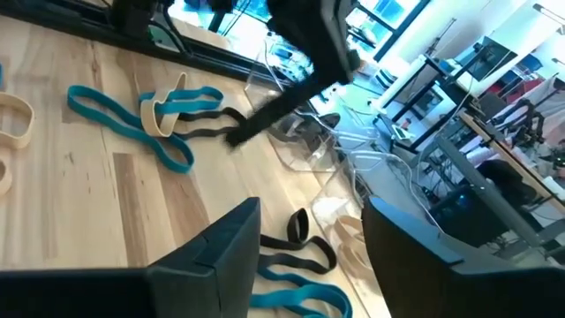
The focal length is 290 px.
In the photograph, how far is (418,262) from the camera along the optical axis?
0.223 ft

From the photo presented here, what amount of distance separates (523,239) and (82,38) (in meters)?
3.247

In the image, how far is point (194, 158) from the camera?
0.373 meters

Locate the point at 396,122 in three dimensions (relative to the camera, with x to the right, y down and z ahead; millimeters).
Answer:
(1470, -495, 3856)

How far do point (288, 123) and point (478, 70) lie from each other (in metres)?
3.116

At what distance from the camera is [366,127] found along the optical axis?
132.65 inches

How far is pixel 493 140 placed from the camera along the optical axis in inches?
107.52

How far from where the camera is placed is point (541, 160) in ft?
9.049

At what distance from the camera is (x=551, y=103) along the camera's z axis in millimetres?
3106

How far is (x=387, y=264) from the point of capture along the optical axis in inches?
3.31

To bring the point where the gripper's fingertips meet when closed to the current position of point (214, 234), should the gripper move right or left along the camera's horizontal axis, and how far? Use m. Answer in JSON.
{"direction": "left", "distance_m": 0.029}

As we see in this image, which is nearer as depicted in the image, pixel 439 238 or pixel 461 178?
pixel 439 238

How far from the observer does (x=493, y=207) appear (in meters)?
2.397

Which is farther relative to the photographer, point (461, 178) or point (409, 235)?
point (461, 178)

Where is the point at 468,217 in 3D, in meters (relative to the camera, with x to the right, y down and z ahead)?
(1.601, 0.520, 2.519)

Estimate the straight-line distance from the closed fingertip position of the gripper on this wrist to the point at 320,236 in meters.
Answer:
0.313

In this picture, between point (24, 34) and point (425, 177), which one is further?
point (425, 177)

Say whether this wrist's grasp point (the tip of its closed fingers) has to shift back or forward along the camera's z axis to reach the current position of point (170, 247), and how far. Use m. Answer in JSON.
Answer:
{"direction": "forward", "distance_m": 0.166}

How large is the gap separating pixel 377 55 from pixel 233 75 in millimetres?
5091

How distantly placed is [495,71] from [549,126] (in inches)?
33.38

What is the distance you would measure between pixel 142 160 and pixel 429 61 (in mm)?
3869

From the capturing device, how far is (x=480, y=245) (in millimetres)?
2485

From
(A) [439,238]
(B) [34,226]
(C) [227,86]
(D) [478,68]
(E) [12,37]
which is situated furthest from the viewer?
(D) [478,68]

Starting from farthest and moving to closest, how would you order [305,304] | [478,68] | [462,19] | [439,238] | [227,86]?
[462,19]
[478,68]
[227,86]
[305,304]
[439,238]

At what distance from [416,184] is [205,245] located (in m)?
3.361

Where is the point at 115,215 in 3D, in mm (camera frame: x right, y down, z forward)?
(-161, 53, 266)

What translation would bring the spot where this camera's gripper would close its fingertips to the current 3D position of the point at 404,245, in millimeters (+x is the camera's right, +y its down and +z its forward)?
(20, 4, -36)
